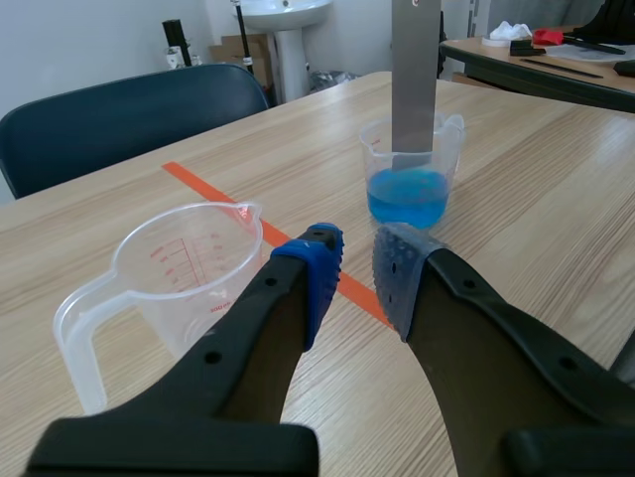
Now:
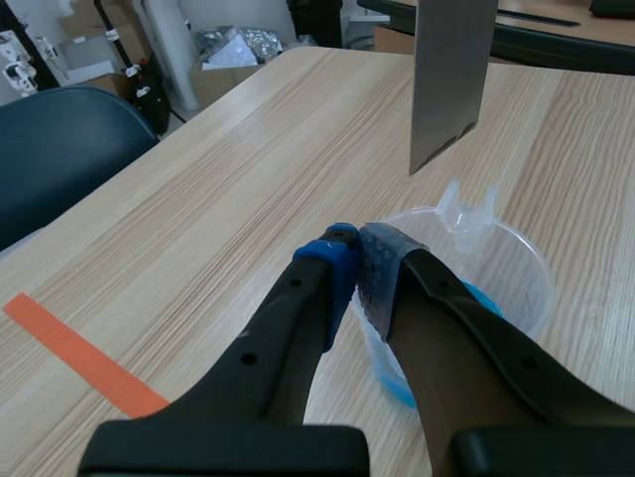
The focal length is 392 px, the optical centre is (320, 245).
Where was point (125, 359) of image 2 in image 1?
[229, 191]
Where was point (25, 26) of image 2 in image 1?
[188, 45]
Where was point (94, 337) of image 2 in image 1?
[212, 182]
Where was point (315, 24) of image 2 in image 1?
hidden
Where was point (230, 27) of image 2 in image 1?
[341, 72]
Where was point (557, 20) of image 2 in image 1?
[586, 73]
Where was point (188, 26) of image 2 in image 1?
[307, 67]
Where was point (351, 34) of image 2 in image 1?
hidden
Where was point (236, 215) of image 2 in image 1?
[310, 146]
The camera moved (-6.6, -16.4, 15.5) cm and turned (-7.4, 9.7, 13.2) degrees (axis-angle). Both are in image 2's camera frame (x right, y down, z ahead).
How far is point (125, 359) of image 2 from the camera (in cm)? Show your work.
In image 1: (229, 191)
Lens distortion: small
With the camera's turn undone = (229, 191) rotated by (7.4, -9.7, -13.2) degrees = (136, 166)
Parallax in y = 166 − 359 = -193 px
Pixels from centre = 166 − 245 = -79 px
Depth = (focal length × move down − pixels from centre × move ahead) ÷ parallax = (392 × (-16.4) − (-79) × 15.5) ÷ (-193) = (-6428.8 − (-1224.5)) ÷ (-193) = -5204.3 ÷ (-193) = 27.0 cm
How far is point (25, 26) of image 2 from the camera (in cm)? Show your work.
In image 1: (188, 45)
Lens distortion: small
With the camera's turn undone = (188, 45) rotated by (7.4, -9.7, -13.2) degrees = (37, 6)
Parallax in y = 6 − 26 = -20 px
Pixels from centre = 6 − 245 = -239 px
Depth = (focal length × move down − pixels from centre × move ahead) ÷ parallax = (392 × (-16.4) − (-239) × 15.5) ÷ (-20) = (-6428.8 − (-3704.5)) ÷ (-20) = -2724.3 ÷ (-20) = 136.2 cm
